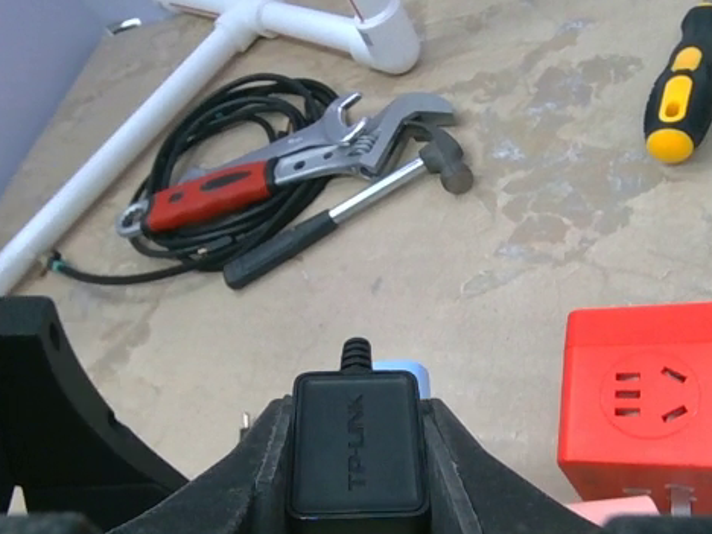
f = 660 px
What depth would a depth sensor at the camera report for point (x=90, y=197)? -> Around 556 mm.
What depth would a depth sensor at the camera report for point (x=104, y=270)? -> Around 511 mm.
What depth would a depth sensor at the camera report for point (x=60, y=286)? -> Around 527 mm.
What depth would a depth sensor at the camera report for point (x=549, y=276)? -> Around 323 mm.
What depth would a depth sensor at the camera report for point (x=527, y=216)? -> Around 349 mm.
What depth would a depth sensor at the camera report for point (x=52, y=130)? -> Around 706 mm.
